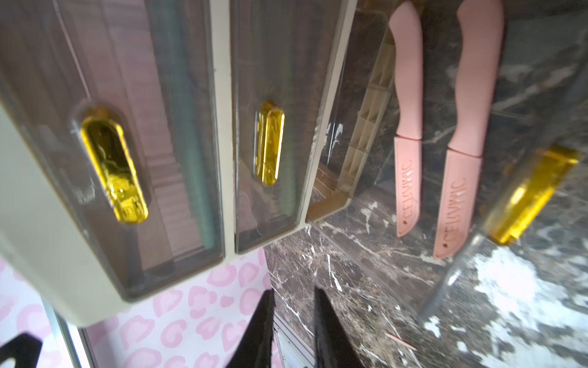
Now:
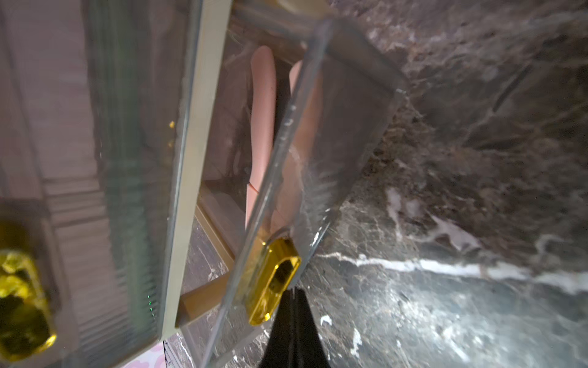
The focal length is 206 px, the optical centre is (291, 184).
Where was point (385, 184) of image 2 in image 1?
[444, 66]
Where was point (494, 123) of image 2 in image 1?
out of view
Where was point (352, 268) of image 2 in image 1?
[431, 147]
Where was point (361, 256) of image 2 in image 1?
[436, 133]
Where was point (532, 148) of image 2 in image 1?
out of view
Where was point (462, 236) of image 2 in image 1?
[516, 70]
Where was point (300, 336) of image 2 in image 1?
on the gripper
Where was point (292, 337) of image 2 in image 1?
on the gripper
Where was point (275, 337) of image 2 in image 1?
on the gripper
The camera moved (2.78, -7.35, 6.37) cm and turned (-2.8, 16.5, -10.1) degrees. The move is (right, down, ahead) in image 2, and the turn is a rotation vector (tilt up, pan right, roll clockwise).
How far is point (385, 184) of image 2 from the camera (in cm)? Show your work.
Same point in image 1: (444, 66)
Lens distortion: small, but non-square pixels can throw off triangulation
Depth: about 11.5 cm
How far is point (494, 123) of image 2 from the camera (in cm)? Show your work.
Same point in image 1: out of view, so can't triangulate
Depth: about 8.4 cm
